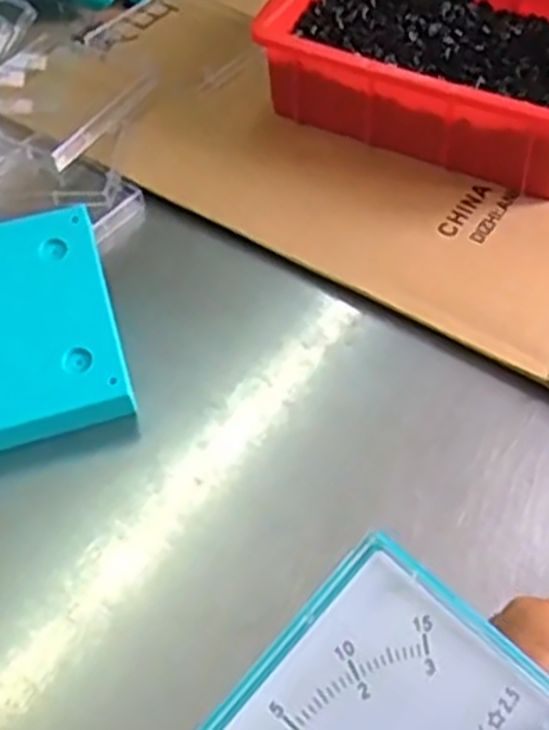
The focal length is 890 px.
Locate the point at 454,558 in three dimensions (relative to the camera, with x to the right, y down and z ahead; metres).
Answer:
(0.073, 0.078, 0.366)

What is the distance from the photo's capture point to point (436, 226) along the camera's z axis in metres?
0.465

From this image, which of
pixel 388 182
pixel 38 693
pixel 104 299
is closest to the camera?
pixel 38 693

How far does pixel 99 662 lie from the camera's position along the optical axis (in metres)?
0.352

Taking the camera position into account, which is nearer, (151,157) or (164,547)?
(164,547)

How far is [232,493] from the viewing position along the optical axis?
0.386 m

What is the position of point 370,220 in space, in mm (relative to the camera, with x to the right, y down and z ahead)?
(52, -78, 469)

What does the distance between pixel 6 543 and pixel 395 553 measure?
20.0 centimetres

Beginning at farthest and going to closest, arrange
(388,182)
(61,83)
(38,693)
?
1. (61,83)
2. (388,182)
3. (38,693)

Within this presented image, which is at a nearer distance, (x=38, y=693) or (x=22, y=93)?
(x=38, y=693)

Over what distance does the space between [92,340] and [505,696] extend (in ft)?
0.807

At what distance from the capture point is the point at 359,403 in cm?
41.3

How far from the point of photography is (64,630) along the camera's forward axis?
36.0 centimetres

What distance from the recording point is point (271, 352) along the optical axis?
1.415ft

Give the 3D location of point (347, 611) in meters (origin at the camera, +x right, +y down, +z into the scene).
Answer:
(0.020, 0.063, 0.239)

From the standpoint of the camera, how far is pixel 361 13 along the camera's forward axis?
50.9 centimetres

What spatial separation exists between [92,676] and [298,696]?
14.3 centimetres

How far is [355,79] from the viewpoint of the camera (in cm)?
47.0

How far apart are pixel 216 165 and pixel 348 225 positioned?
0.087 meters

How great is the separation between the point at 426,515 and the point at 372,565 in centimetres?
13.8

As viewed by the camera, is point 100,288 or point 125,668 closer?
point 125,668

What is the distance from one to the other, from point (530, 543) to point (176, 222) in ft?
0.830

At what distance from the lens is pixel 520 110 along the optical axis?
1.398ft
